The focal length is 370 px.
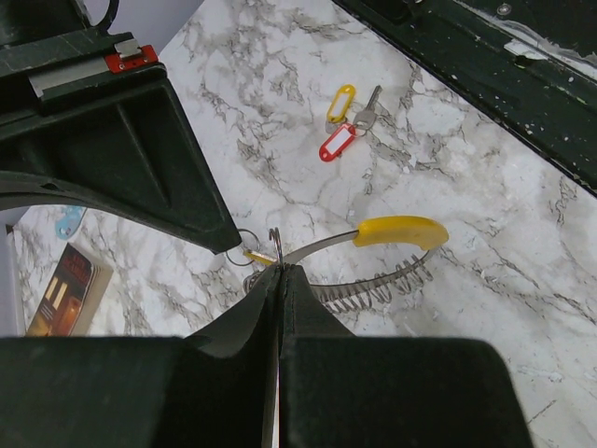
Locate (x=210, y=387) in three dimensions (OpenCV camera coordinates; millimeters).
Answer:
(-11, 19, 43)

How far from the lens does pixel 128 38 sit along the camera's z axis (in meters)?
0.147

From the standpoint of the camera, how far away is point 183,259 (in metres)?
0.471

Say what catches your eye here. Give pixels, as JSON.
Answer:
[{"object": "curved yellow plastic segment", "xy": [401, 231]}]

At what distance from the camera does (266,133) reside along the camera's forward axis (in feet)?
1.500

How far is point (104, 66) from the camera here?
5.71 inches

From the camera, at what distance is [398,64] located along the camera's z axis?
38.9 centimetres

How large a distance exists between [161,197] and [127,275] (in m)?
0.408

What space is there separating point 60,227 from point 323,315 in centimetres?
70.2

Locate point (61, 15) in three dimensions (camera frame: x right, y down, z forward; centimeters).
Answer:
(-10.5, -9.3, 15.7)

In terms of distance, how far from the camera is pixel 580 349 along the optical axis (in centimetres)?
25.5

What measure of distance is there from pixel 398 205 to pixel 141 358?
1.102 ft

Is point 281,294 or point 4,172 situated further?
point 4,172

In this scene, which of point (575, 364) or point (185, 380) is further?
point (575, 364)

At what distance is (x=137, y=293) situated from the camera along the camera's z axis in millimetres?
497

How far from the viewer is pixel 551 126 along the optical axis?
0.302 m

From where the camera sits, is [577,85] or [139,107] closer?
[139,107]

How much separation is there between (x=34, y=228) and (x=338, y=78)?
635 millimetres
